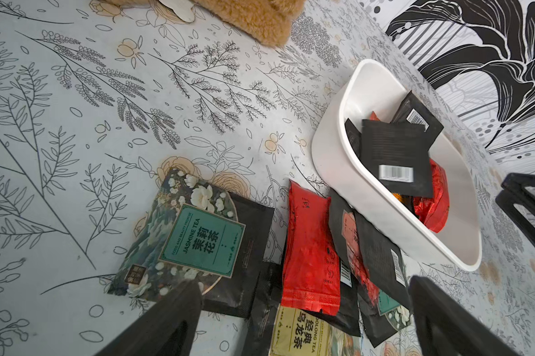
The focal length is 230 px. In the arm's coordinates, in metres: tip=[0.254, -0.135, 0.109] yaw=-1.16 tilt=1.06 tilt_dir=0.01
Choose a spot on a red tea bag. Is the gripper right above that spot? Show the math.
Red tea bag: pixel (311, 264)
Where the gripper would land: (224, 284)
Error right in the picture ≈ 0.059 m
Error up in the picture ≈ 0.013 m
Picture right, in the arm's axes = (cos(yaw), sin(yaw)) = (cos(-1.16), sin(-1.16)) = (0.399, -0.917)
Picture up, in the arm's axes = (-sin(yaw), cos(yaw)) = (0.917, 0.399)
Move = error right × picture right + error up × picture up = 0.059 × (0.399, -0.917) + 0.013 × (0.917, 0.399) = (0.035, -0.049) m
New position = tip + move = (0.254, -0.135) + (0.035, -0.049) = (0.289, -0.184) m
Distance to move = √(0.035² + (-0.049)²) = 0.060 m
Lined up (within 0.02 m)? 0.060 ≥ 0.02, so no
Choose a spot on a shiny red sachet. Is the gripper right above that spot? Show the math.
Shiny red sachet: pixel (430, 208)
Where the gripper would land: (224, 284)
Error right in the picture ≈ 0.197 m
Error up in the picture ≈ 0.068 m
Picture right, in the arm's axes = (cos(yaw), sin(yaw)) = (cos(-1.16), sin(-1.16)) = (0.399, -0.917)
Picture up, in the arm's axes = (-sin(yaw), cos(yaw)) = (0.917, 0.399)
Move = error right × picture right + error up × picture up = 0.197 × (0.399, -0.917) + 0.068 × (0.917, 0.399) = (0.141, -0.154) m
New position = tip + move = (0.254, -0.135) + (0.141, -0.154) = (0.395, -0.289) m
Distance to move = √(0.141² + (-0.154)²) = 0.209 m
Lined up (within 0.02 m)? 0.209 ≥ 0.02, so no
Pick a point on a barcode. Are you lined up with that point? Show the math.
Barcode: pixel (392, 173)
Where the gripper would land: (224, 284)
Error right in the picture ≈ 0.149 m
Error up in the picture ≈ 0.099 m
Picture right, in the arm's axes = (cos(yaw), sin(yaw)) = (cos(-1.16), sin(-1.16)) = (0.399, -0.917)
Picture up, in the arm's axes = (-sin(yaw), cos(yaw)) = (0.917, 0.399)
Move = error right × picture right + error up × picture up = 0.149 × (0.399, -0.917) + 0.099 × (0.917, 0.399) = (0.150, -0.097) m
New position = tip + move = (0.254, -0.135) + (0.150, -0.097) = (0.404, -0.232) m
Distance to move = √(0.150² + (-0.097)²) = 0.179 m
Lined up (within 0.02 m)? 0.179 ≥ 0.02, so no
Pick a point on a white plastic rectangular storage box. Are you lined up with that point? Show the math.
White plastic rectangular storage box: pixel (372, 91)
Where the gripper would land: (224, 284)
Error right in the picture ≈ 0.156 m
Error up in the picture ≈ 0.217 m
Picture right, in the arm's axes = (cos(yaw), sin(yaw)) = (cos(-1.16), sin(-1.16)) = (0.399, -0.917)
Picture up, in the arm's axes = (-sin(yaw), cos(yaw)) = (0.917, 0.399)
Move = error right × picture right + error up × picture up = 0.156 × (0.399, -0.917) + 0.217 × (0.917, 0.399) = (0.261, -0.056) m
New position = tip + move = (0.254, -0.135) + (0.261, -0.056) = (0.515, -0.191) m
Distance to move = √(0.261² + (-0.056)²) = 0.267 m
Lined up (within 0.02 m)? 0.267 ≥ 0.02, so no
